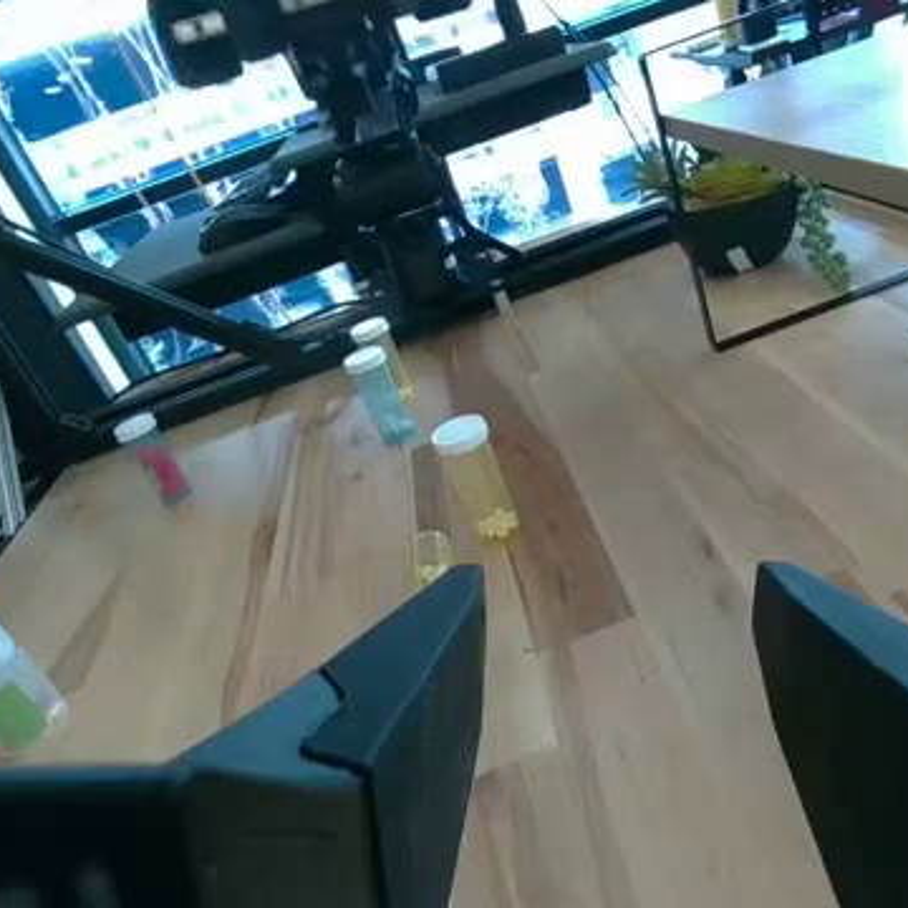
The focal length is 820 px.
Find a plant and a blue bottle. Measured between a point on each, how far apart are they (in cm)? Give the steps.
Plant: pixel (722, 180), depth ≈ 61.0 cm
Blue bottle: pixel (369, 361), depth ≈ 53.0 cm
Difference across the image ≈ 28.5 cm
Depth difference = 61.0 − 53.0 = 8.0 cm
Straight-line distance = √(difference across the image² + depth difference²) = √(28.5² + 8.0²) = 29.6 cm
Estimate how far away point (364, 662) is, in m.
0.075
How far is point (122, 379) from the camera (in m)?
0.827
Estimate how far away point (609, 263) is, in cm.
74.6
